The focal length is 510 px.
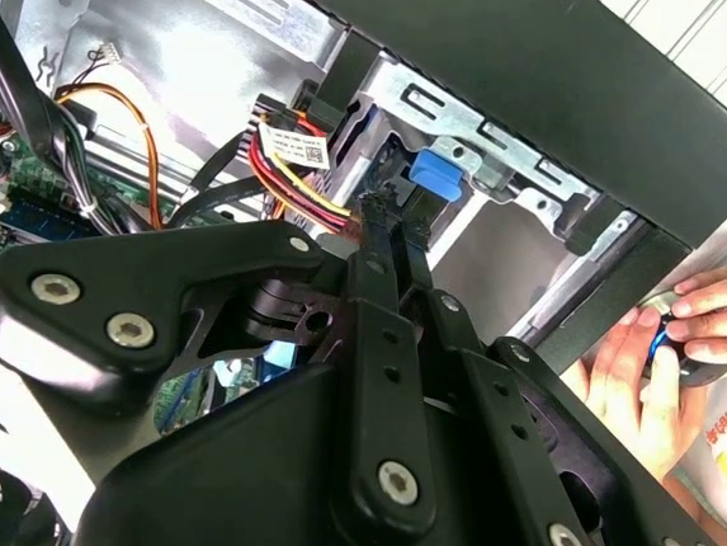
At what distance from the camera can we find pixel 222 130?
29.7cm

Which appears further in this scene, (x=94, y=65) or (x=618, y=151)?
(x=94, y=65)

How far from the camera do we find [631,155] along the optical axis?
0.14 meters

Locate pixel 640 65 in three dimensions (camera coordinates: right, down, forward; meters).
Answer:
(0.071, -0.054, 0.131)

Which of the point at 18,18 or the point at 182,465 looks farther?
the point at 18,18

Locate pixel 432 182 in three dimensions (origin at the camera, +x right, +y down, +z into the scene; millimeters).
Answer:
(21, -28, 156)

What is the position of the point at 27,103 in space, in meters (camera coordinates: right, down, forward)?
(-0.114, -0.058, 0.165)

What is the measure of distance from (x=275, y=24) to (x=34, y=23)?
0.15 meters

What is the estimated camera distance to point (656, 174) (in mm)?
149

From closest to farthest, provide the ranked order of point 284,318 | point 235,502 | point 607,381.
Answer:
point 235,502, point 284,318, point 607,381

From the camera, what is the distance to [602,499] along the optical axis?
92 mm

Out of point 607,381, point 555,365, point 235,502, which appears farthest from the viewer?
point 607,381

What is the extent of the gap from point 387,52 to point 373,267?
0.05 metres

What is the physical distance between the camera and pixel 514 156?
0.479 feet

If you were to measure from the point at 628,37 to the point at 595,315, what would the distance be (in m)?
0.09

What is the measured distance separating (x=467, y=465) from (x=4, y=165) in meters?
0.30

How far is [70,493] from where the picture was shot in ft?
0.21

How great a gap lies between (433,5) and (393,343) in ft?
0.27

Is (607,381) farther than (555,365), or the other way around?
(607,381)

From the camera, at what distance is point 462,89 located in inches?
5.11

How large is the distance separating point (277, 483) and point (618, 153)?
0.13 metres

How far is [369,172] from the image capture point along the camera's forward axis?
167mm

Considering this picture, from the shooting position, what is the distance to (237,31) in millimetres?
269
